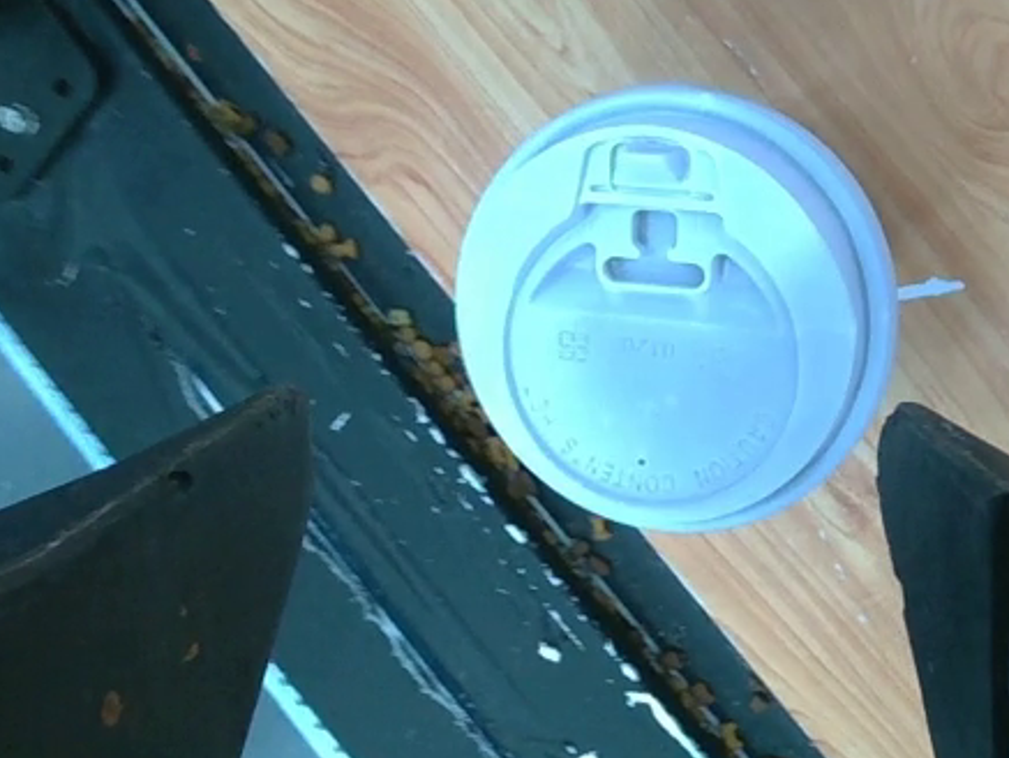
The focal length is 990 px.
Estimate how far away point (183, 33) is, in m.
0.350
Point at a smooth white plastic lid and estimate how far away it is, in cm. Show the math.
Location: (679, 308)
Edges: (677, 86), (677, 530)
Size in the image = 530 − 86 = 444 px
Actual size ≈ 8.5 cm
Depth = focal length × actual size ÷ size in the image = 990 × 8.5 ÷ 444 = 19.0 cm
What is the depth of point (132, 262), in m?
0.348
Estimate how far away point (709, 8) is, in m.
0.275
